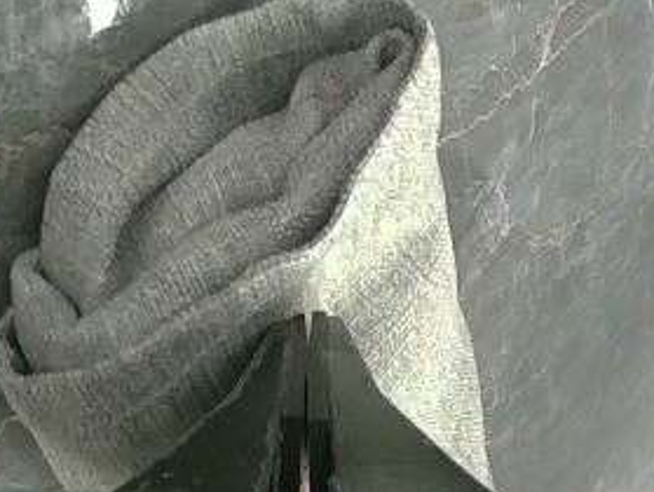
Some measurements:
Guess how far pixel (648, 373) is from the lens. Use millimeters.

~371 millimeters

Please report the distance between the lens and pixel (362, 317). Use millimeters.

~155 millimeters

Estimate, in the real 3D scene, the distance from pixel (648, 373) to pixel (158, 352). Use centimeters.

~29.3 centimeters

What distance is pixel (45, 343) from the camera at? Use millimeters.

~126 millimeters

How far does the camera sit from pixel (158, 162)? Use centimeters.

~13.5 centimeters

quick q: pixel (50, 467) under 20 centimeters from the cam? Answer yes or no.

Yes

